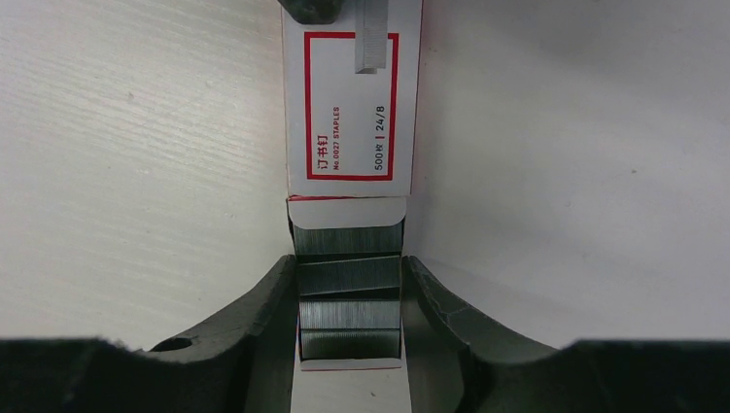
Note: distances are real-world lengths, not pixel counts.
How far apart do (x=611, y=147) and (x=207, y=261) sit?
0.483 feet

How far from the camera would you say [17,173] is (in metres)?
0.136

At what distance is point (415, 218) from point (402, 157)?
0.090 feet

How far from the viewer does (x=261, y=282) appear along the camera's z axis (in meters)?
0.113

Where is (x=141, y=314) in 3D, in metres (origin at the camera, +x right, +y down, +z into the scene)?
(-0.084, 0.041, 0.155)

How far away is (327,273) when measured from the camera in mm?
143

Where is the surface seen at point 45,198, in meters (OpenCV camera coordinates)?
(-0.109, -0.003, 0.139)

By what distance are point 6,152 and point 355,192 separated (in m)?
0.115

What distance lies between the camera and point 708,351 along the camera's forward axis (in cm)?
3.4

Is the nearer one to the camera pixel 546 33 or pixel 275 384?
pixel 275 384

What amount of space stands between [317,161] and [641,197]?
0.383 feet

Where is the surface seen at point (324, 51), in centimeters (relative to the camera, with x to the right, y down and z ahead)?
(-1.1, -4.3, 11.8)

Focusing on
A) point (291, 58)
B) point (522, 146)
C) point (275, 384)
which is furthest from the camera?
point (522, 146)

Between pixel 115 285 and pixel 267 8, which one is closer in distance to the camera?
pixel 267 8

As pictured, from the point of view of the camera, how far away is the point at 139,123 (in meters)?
0.133

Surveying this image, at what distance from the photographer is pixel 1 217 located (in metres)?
0.140

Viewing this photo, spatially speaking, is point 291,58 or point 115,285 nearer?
point 291,58

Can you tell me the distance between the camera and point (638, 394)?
0.032m

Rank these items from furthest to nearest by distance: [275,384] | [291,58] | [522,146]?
[522,146]
[291,58]
[275,384]

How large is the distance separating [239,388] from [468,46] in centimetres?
11.6

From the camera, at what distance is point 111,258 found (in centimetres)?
14.7

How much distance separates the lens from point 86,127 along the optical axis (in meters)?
0.133

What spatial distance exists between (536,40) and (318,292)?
10.8 cm
